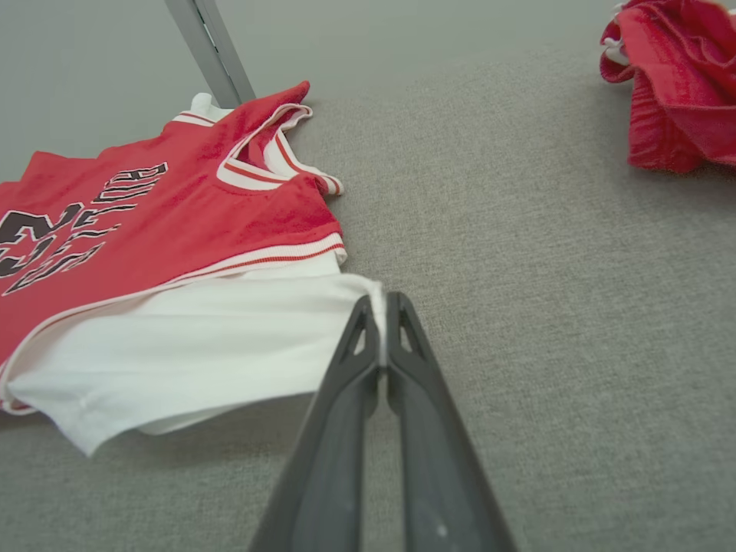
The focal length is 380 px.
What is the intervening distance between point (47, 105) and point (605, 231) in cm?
92.4

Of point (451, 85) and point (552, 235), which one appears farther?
point (451, 85)

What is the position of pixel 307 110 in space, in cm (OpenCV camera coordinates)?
(-5.2, -14.3, 32.4)

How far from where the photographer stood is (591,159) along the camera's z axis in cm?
20.4

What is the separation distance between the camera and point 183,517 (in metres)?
0.136

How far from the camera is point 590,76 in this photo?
26.7cm

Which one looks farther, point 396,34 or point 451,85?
point 396,34

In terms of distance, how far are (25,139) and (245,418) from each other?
924 mm

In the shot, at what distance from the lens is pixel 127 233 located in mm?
227

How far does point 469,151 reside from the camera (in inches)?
9.16

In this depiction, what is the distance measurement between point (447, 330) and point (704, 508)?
94 millimetres

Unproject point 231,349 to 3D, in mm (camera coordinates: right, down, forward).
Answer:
(-53, 29, 148)

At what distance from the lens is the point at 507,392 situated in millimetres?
136

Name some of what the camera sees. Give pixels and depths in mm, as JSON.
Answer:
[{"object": "jersey", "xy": [107, 246], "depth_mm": 225}]

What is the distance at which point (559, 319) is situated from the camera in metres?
0.150

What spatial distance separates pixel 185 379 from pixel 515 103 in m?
0.262

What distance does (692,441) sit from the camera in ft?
0.374

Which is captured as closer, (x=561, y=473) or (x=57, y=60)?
(x=561, y=473)
